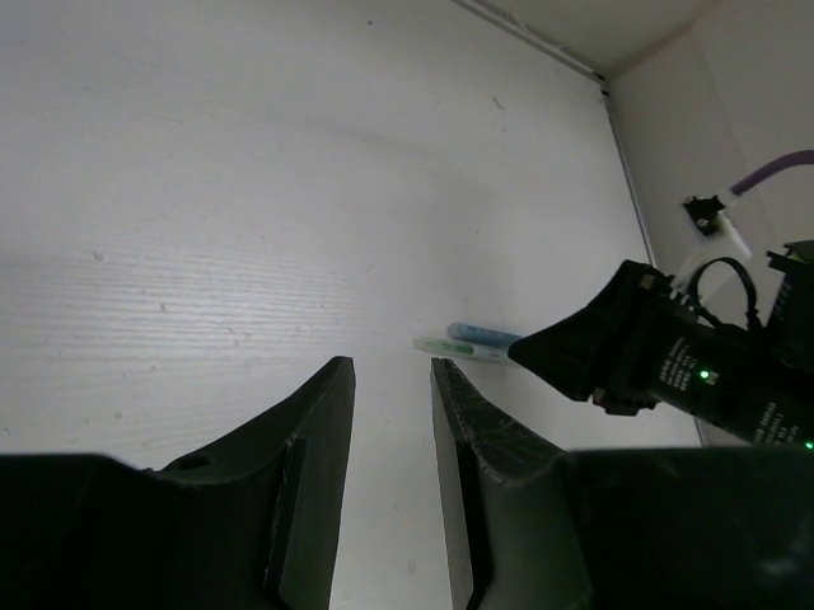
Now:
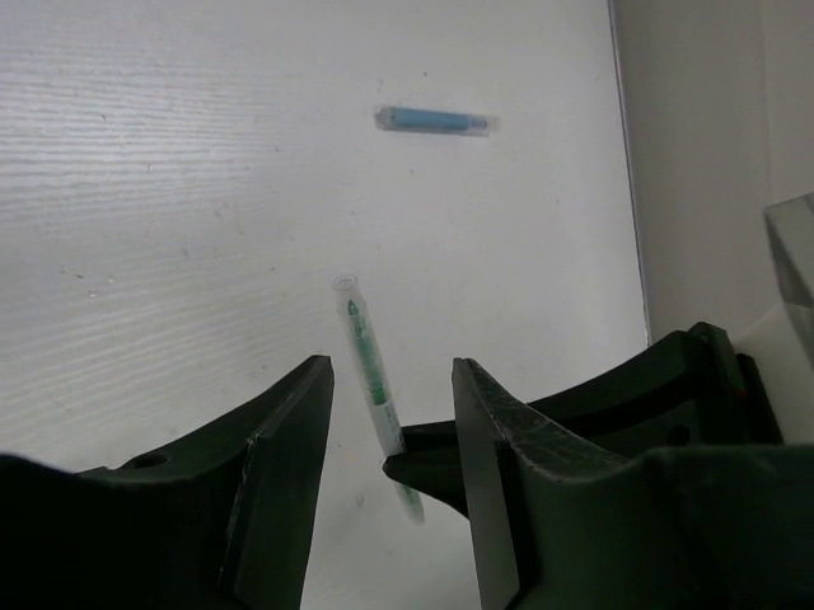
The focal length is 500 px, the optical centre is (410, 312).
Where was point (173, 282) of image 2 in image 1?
[287, 346]
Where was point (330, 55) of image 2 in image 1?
[408, 216]
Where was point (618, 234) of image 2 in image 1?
hidden
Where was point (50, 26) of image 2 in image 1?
[245, 188]
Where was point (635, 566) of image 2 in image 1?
on the gripper
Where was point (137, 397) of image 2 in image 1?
hidden
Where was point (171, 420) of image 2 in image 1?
hidden
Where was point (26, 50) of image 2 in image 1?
[230, 199]
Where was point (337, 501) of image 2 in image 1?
[391, 560]
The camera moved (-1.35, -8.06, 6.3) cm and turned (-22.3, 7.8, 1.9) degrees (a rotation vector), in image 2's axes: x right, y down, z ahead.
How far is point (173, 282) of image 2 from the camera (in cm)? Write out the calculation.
Match in image 1: (287, 346)
Lens distortion: small
With the camera's turn undone = (287, 346) rotated by (22.3, -7.8, -1.9) degrees = (200, 148)
Disparity in y = 148 - 282 = -134 px
Pixels from centre = 148 - 312 = -164 px
Depth = (focal length * move down - pixels from centre * move ahead) / disparity = (500 * (-8.06) - (-164) * 6.3) / (-134) = (-4030 - (-1033.2)) / (-134) = -2996.8 / (-134) = 22.4 cm
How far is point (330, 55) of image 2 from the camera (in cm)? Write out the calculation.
Match in image 1: (408, 216)
Lens distortion: small
With the camera's turn undone = (408, 216) rotated by (22.3, -7.8, -1.9) degrees = (325, -16)
Disparity in y = -16 - 55 = -71 px
Pixels from centre = -16 - 312 = -328 px
Depth = (focal length * move down - pixels from centre * move ahead) / disparity = (500 * (-8.06) - (-328) * 6.3) / (-71) = (-4030 - (-2066.4)) / (-71) = -1963.6 / (-71) = 27.7 cm
